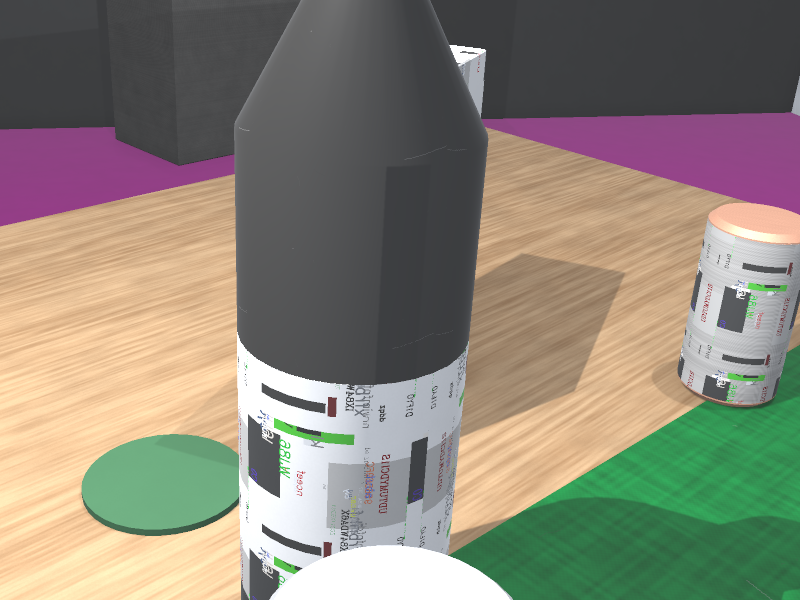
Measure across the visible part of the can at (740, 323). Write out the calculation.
True size ~ 13.2 cm
Endpoints: (724, 404), (764, 205)
Size in the image = sqrt((764 - 724)**2 + (404 - 205)**2) = 203 px
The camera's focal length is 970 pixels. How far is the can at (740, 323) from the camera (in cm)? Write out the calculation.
Depth = focal length * true size / size in the image = 970 * 13.2 / 203 = 63.1 cm
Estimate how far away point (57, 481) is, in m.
0.53
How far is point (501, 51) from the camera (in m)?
3.73
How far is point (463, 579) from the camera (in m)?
0.26
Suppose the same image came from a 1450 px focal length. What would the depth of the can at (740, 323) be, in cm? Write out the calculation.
Depth = focal length * true size / size in the image = 1450 * 13.2 / 203 = 94.3 cm
